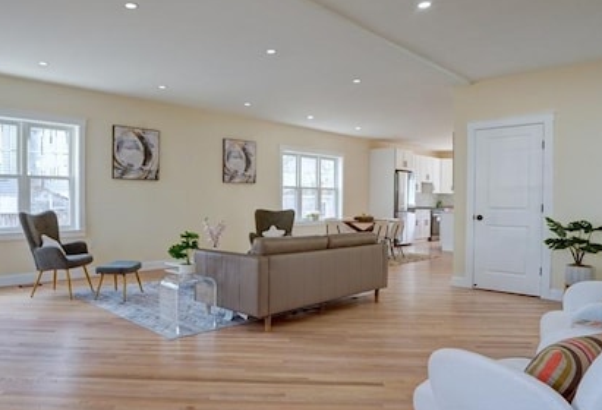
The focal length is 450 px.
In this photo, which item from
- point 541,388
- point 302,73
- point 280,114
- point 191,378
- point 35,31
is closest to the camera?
point 541,388

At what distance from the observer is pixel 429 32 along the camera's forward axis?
14.2 feet

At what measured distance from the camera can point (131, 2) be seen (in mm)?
3398

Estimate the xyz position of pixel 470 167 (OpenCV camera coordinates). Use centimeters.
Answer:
(215, -48, 616)

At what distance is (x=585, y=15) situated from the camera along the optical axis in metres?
4.07

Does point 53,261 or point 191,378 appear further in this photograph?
point 53,261

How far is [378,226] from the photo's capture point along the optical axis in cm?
874

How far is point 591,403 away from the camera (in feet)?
4.59

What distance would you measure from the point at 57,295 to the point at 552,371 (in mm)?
4996

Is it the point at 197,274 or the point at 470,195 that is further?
the point at 470,195

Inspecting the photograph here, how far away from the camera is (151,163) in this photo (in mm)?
6832

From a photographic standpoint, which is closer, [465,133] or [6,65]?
[6,65]

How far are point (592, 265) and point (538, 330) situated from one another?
5.47ft

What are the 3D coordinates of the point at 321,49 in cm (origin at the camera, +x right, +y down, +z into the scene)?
(18, -158, 466)

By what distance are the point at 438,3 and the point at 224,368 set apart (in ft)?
10.4

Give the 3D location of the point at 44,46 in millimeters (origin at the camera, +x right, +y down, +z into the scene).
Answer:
(-2593, -1605, 4271)

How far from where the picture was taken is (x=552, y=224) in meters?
5.38

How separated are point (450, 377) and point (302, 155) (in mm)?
8269

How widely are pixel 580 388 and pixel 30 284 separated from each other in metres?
5.92

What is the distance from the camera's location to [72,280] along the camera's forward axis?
5735mm

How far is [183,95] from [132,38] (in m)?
2.39

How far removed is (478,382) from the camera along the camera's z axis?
61.5 inches

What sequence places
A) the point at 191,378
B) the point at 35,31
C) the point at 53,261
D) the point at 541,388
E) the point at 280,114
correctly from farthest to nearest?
1. the point at 280,114
2. the point at 53,261
3. the point at 35,31
4. the point at 191,378
5. the point at 541,388
